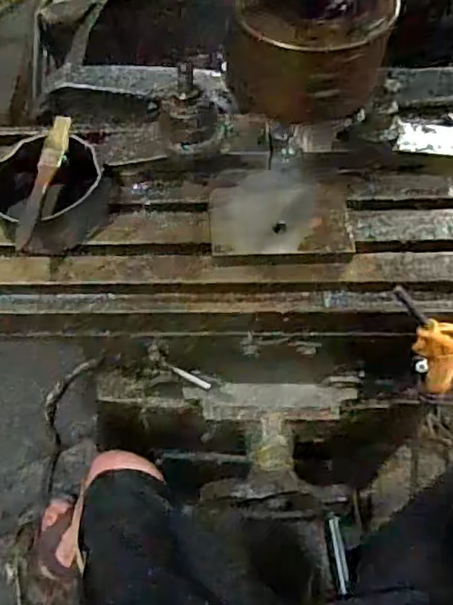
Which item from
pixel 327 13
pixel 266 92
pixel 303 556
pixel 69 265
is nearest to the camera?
pixel 327 13

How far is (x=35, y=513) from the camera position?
1099mm

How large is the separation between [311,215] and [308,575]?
0.379 m

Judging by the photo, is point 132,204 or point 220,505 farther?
point 220,505

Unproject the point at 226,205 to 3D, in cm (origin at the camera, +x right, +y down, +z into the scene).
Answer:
(-0.2, -9.3, 56.5)

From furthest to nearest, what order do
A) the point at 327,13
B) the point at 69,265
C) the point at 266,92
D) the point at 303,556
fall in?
the point at 303,556 → the point at 69,265 → the point at 266,92 → the point at 327,13

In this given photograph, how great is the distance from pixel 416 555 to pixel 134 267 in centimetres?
44.1

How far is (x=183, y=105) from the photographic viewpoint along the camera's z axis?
52.9 centimetres

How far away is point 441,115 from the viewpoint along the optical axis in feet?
2.255

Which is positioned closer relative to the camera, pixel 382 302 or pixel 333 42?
pixel 333 42

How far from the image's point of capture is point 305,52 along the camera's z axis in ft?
1.516

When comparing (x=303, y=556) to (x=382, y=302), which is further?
(x=303, y=556)

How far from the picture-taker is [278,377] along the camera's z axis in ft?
2.276

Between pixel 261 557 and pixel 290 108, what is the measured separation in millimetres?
463

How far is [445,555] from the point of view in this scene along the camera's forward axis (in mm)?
674

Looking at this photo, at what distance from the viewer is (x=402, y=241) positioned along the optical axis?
1.911ft

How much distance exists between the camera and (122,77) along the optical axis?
654 mm

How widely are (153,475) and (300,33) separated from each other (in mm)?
496

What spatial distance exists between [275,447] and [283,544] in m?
0.102

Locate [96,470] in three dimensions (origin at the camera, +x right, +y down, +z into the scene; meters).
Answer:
(-0.160, 0.203, 0.721)

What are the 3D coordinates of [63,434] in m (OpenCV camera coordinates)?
(-0.379, 0.302, 1.348)

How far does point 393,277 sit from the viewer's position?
57.8 cm

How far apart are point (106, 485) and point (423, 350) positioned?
1.246 feet
